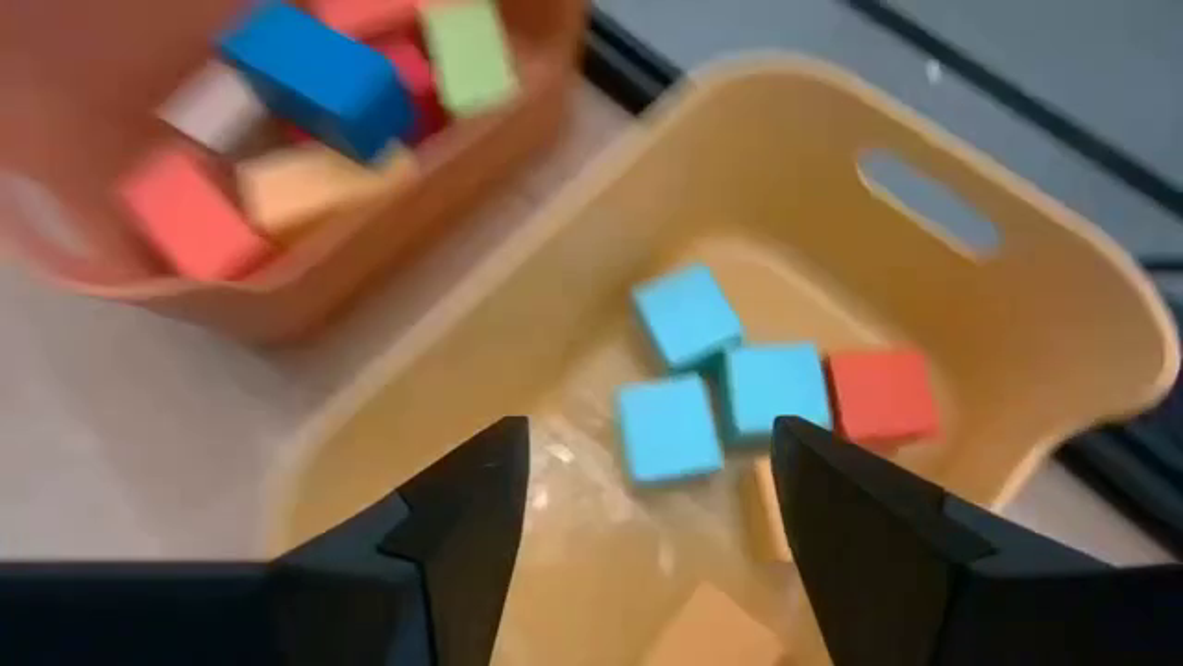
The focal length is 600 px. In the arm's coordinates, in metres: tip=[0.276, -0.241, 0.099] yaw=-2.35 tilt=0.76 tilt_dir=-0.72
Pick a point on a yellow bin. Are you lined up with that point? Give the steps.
Yellow bin: at (1036, 278)
Going straight down, the gripper lands at: (643, 508)
Gap right in the picture ≈ 0.110 m
Gap up in the picture ≈ 0.054 m
Picture right, in the arm's axes = (cos(yaw), sin(yaw)) = (cos(-2.35), sin(-2.35)) = (-0.703, -0.711)
Picture up, in the arm's axes = (-sin(yaw), cos(yaw)) = (0.711, -0.703)
Move = gap right × picture right + gap up × picture up = 0.110 × (-0.703, -0.711) + 0.054 × (0.711, -0.703) = (-0.039, -0.116) m
Target = tip + move = (0.276, -0.241) + (-0.039, -0.116) = (0.237, -0.357) m
Distance to move = √((-0.039)² + (-0.116)²) = 0.122 m
Lined up (within 0.02 m)? 0.122 ≥ 0.02, so no
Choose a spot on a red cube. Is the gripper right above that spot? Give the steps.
Red cube: at (880, 394)
Going straight down, the gripper lands at: (643, 508)
Gap right in the picture ≈ 0.075 m
Gap up in the picture ≈ 0.031 m
Picture right, in the arm's axes = (cos(yaw), sin(yaw)) = (cos(-2.35), sin(-2.35)) = (-0.703, -0.711)
Picture up, in the arm's axes = (-sin(yaw), cos(yaw)) = (0.711, -0.703)
Move = gap right × picture right + gap up × picture up = 0.075 × (-0.703, -0.711) + 0.031 × (0.711, -0.703) = (-0.031, -0.075) m
Target = tip + move = (0.276, -0.241) + (-0.031, -0.075) = (0.245, -0.316) m
Distance to move = √((-0.031)² + (-0.075)²) = 0.081 m
Lined up (within 0.02 m)? 0.081 ≥ 0.02, so no
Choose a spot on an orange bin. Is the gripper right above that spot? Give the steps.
Orange bin: at (278, 167)
Going straight down, the gripper lands at: (643, 508)
Gap right in the picture ≈ -0.134 m
Gap up in the picture ≈ 0.119 m
Picture right, in the arm's axes = (cos(yaw), sin(yaw)) = (cos(-2.35), sin(-2.35)) = (-0.703, -0.711)
Picture up, in the arm's axes = (-sin(yaw), cos(yaw)) = (0.711, -0.703)
Move = gap right × picture right + gap up × picture up = -0.134 × (-0.703, -0.711) + 0.119 × (0.711, -0.703) = (0.179, 0.012) m
Target = tip + move = (0.276, -0.241) + (0.179, 0.012) = (0.455, -0.229) m
Distance to move = √(0.179² + 0.012²) = 0.179 m
Lined up (within 0.02 m)? 0.179 ≥ 0.02, so no
